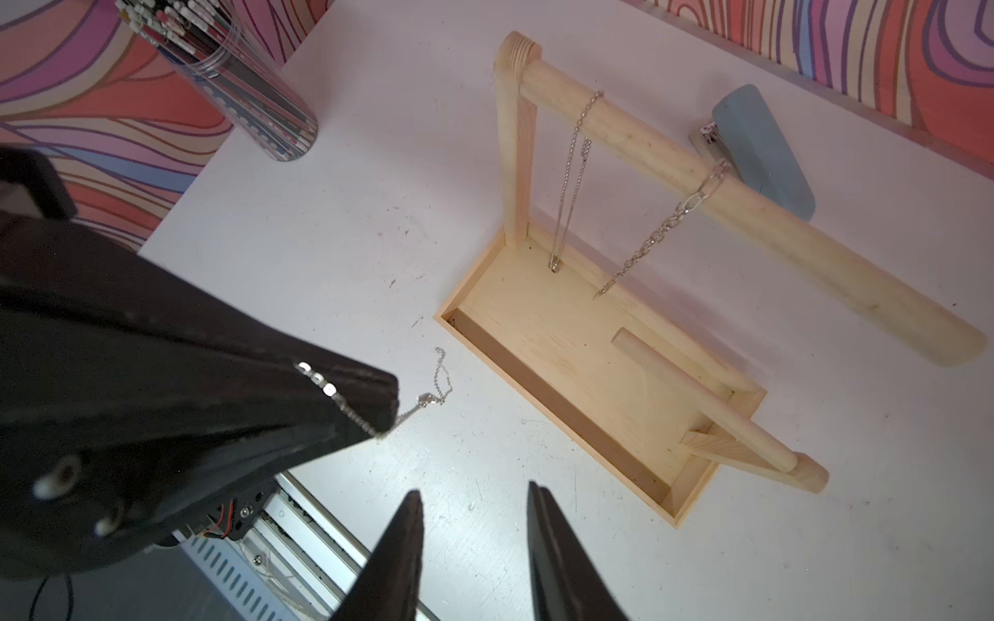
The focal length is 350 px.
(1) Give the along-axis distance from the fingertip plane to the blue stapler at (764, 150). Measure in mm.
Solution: About 327 mm.
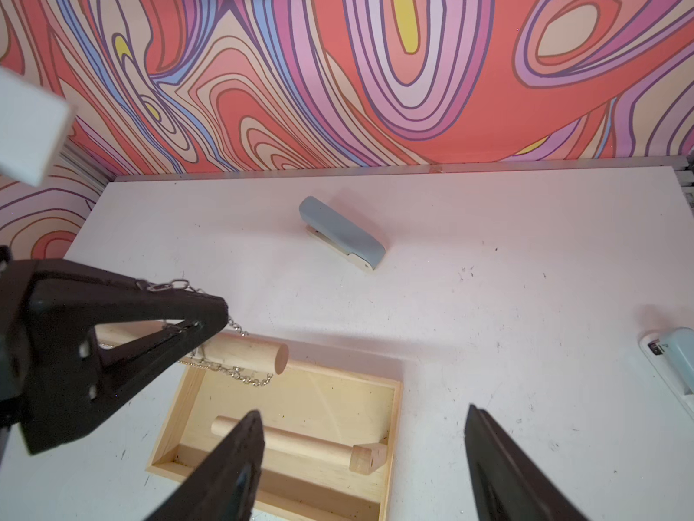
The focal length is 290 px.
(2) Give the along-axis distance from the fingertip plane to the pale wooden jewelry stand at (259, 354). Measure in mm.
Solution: About 74 mm.
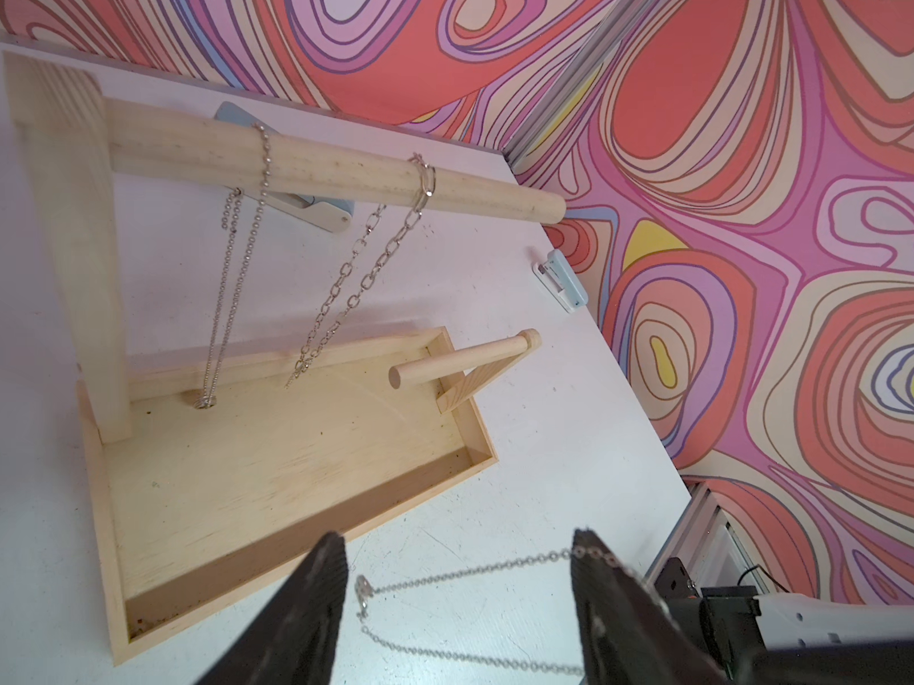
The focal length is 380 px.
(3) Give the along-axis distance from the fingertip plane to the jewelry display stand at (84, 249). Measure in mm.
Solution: About 54 mm.
